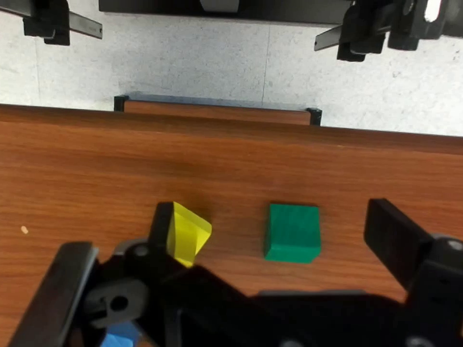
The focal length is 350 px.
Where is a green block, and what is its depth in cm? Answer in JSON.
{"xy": [292, 246], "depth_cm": 20.1}
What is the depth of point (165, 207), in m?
0.14
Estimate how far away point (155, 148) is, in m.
0.21
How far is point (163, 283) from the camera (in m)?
0.09
